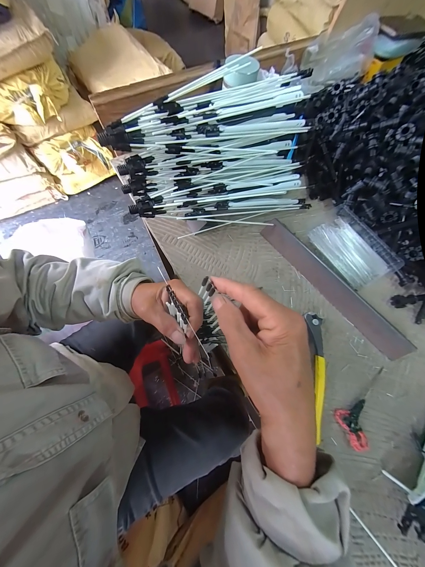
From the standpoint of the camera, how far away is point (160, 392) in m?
0.964

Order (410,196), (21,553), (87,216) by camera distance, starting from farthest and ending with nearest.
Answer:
1. (87,216)
2. (410,196)
3. (21,553)

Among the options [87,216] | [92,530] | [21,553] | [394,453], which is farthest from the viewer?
[87,216]

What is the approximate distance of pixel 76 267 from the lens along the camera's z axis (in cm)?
27.3

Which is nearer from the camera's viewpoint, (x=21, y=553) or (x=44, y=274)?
(x=21, y=553)

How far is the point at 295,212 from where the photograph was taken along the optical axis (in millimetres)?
393

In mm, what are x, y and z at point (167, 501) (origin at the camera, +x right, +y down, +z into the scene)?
(-167, 812, 745)

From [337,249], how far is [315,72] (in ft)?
1.526

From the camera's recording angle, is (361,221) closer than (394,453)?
No

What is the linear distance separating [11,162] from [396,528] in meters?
1.868

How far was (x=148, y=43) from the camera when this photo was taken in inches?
66.71

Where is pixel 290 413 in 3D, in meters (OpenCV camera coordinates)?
(0.050, 0.084, 0.128)

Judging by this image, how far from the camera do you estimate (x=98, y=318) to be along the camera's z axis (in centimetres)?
28.3

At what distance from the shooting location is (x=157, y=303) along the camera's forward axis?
0.235 metres

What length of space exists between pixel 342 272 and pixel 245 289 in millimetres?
276

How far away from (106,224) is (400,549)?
5.286 feet

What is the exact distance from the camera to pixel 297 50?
0.446m

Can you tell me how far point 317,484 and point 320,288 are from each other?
0.264 m

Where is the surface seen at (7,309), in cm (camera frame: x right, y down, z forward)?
(-23.1, 3.0, 22.5)

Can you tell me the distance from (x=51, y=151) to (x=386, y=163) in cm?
159.9

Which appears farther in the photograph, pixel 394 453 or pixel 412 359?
pixel 412 359

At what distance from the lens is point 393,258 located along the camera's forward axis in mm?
341

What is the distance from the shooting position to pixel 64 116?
1.144 m
